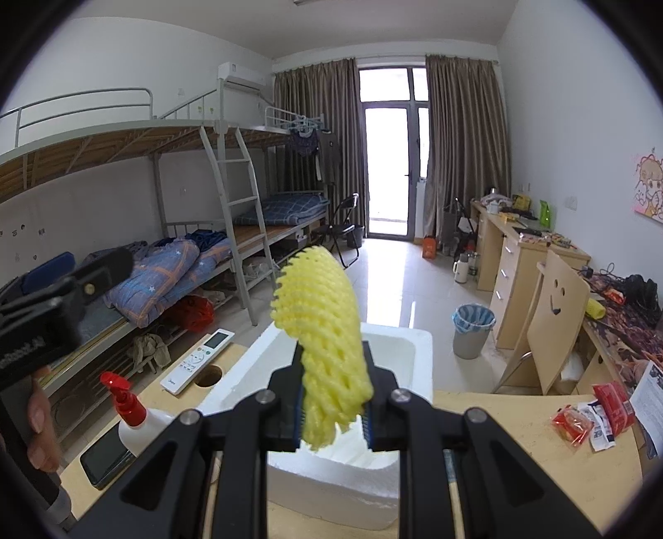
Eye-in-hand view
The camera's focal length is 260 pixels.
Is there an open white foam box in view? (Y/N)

Y

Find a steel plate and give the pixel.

not in the image

